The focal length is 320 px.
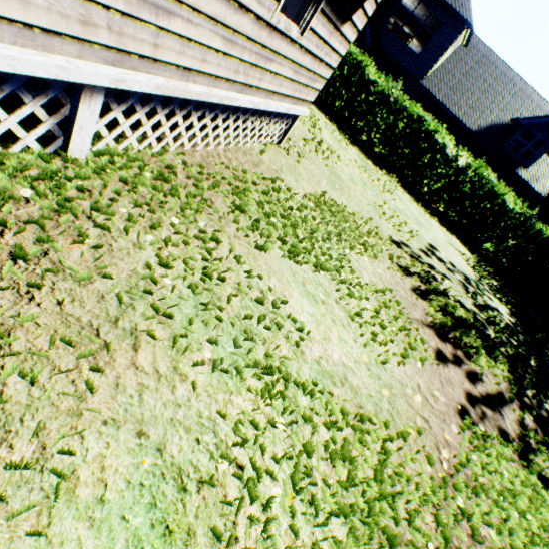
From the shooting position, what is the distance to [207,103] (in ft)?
13.8

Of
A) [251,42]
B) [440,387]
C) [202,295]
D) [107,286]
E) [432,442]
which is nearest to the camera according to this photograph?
[107,286]

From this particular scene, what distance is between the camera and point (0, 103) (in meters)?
3.01

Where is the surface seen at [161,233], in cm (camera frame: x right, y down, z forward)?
(-100, -36, 293)

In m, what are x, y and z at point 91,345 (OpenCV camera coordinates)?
(-1.13, 0.44, 2.04)

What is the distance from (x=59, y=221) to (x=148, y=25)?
1710mm

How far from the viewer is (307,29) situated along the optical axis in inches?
178

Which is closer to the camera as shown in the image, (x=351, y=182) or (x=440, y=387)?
(x=440, y=387)

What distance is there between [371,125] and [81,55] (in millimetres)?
13188

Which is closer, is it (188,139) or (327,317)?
(327,317)

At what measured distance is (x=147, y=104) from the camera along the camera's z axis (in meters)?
3.41

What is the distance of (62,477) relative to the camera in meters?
1.49

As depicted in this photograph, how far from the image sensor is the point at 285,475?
2159mm

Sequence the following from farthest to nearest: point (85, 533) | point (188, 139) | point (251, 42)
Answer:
point (188, 139) > point (251, 42) > point (85, 533)

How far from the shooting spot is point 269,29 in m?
3.91

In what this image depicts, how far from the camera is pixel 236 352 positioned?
252 cm

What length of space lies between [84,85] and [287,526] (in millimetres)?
3485

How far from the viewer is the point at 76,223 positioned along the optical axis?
101 inches

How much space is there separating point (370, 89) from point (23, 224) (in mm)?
13876

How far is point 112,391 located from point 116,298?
679 millimetres

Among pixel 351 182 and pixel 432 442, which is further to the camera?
pixel 351 182

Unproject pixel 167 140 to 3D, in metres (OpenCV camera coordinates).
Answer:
(-1.31, -1.64, 4.08)

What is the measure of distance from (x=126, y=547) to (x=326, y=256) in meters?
3.90
